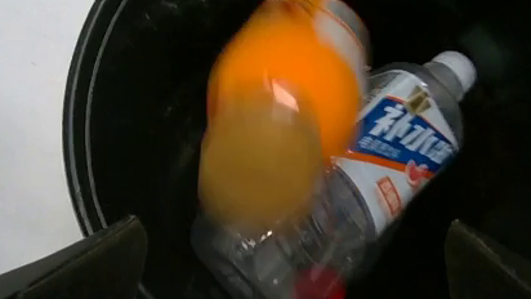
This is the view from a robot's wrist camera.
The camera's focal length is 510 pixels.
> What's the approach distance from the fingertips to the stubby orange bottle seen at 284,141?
6.3 cm.
